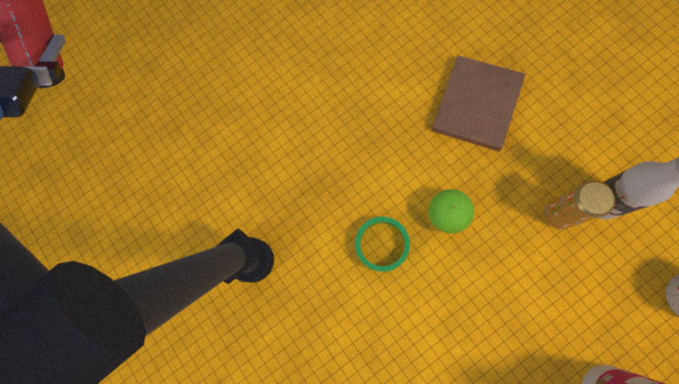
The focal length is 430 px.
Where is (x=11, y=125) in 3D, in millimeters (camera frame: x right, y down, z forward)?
(-674, -137, 894)

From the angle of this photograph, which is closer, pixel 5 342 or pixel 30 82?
pixel 5 342

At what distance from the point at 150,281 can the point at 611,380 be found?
62.7 centimetres

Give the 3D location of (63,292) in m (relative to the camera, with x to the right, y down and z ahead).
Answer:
(-0.128, 0.047, 0.201)

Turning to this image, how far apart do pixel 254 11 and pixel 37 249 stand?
62.7 cm

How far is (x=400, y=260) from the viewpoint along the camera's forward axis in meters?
0.724

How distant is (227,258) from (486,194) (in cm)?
45.9

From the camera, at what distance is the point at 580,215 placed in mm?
622

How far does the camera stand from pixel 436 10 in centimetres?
84.8

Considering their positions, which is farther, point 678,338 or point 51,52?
point 678,338

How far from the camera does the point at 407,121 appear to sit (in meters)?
0.803

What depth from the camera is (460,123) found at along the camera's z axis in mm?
770

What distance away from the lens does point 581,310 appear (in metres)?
0.700

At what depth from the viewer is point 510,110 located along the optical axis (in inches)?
30.16

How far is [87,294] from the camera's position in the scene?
0.216 metres

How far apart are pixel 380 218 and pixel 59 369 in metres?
0.585

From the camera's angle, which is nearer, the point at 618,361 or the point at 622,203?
the point at 622,203
